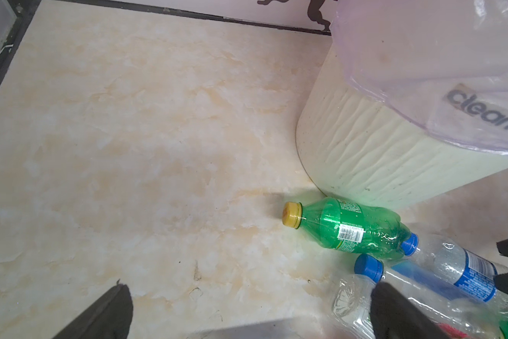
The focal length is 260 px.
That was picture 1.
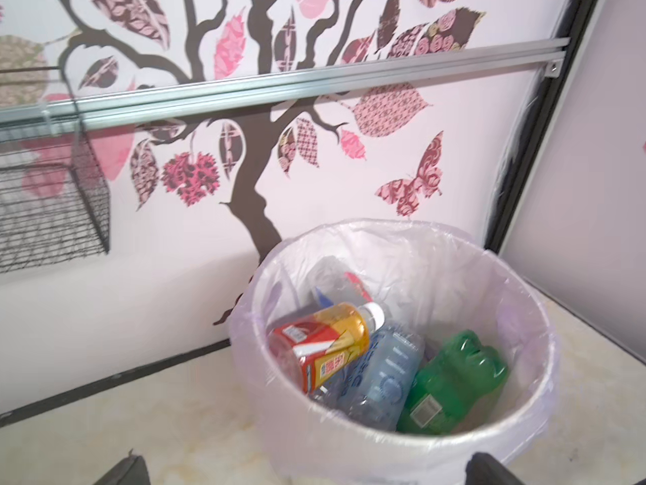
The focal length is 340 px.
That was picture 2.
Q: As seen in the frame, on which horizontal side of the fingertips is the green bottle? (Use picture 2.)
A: Right
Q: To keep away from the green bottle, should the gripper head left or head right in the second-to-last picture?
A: Left
